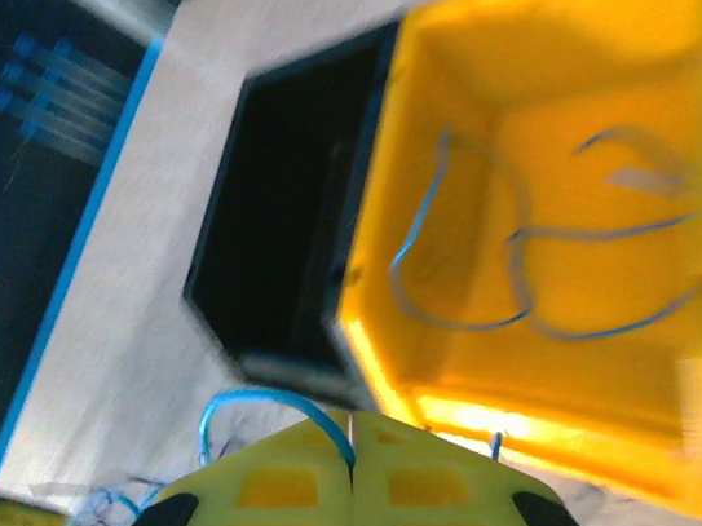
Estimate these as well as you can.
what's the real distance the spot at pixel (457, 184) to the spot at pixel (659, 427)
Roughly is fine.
roughly 12 centimetres

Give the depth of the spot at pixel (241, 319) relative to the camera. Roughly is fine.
roughly 29 centimetres

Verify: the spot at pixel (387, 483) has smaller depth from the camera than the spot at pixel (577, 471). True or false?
true

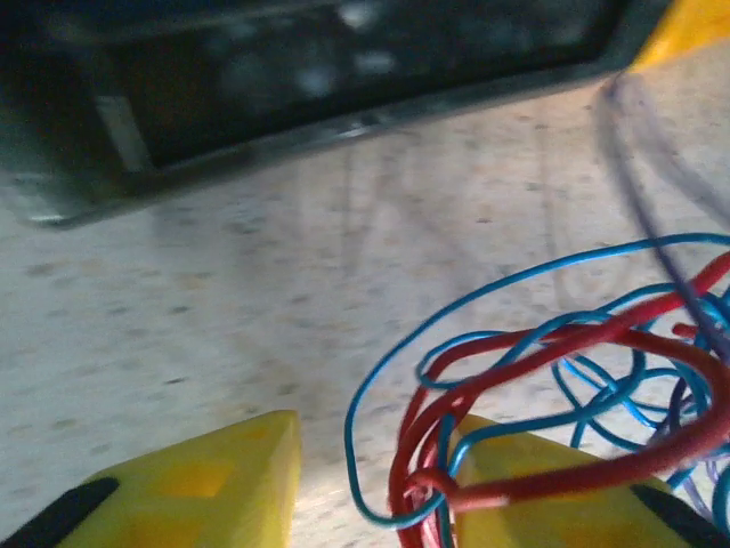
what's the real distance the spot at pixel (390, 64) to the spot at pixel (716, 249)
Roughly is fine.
roughly 16 centimetres

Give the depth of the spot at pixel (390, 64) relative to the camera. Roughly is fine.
roughly 7 centimetres

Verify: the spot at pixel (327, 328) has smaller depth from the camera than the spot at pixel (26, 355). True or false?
false

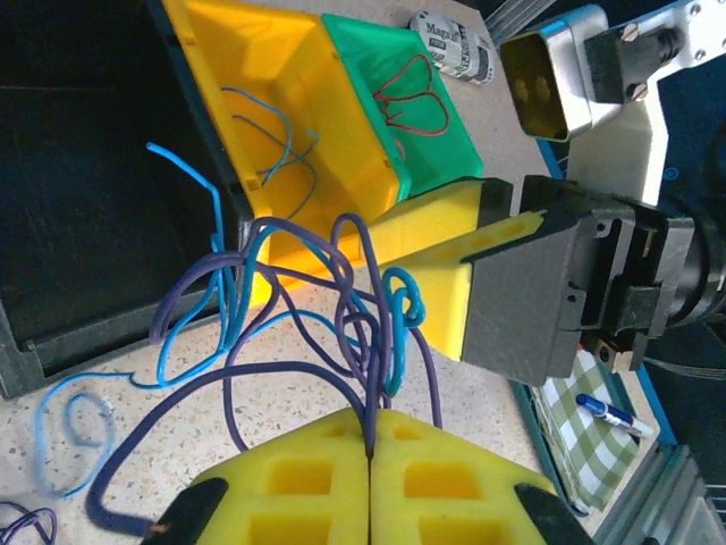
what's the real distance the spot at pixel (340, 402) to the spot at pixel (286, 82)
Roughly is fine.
roughly 25 centimetres

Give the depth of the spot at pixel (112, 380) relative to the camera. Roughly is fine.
roughly 24 centimetres

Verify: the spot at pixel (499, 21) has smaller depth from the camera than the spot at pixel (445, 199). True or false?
false

